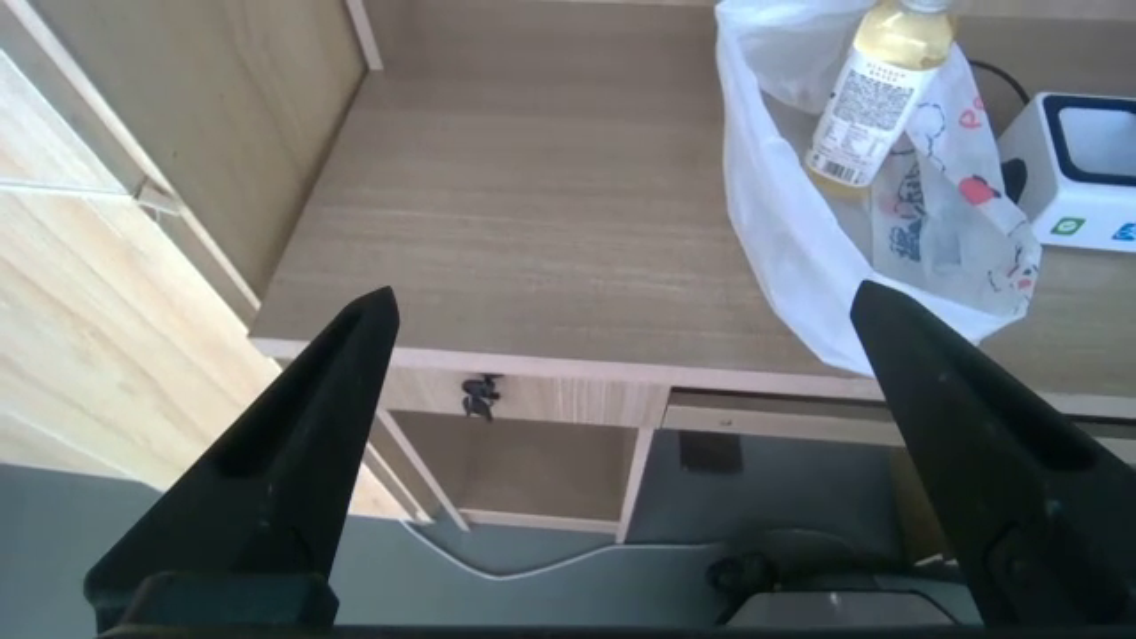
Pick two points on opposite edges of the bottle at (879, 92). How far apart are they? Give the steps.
Physical size ~ 5.8 cm
Edges: (840, 76), (915, 108)
Apparent size = sqrt((915 - 840)**2 + (108 - 76)**2) = 82 px
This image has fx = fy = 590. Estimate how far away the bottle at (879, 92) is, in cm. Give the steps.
Distance = focal length * physical size / apparent size = 590 * 5.8 / 82 = 41.7 cm
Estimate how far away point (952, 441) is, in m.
0.096
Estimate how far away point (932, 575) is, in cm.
100.8
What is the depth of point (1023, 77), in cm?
60.8
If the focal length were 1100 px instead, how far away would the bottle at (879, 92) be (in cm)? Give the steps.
Distance = focal length * physical size / apparent size = 1100 * 5.8 / 82 = 77.8 cm
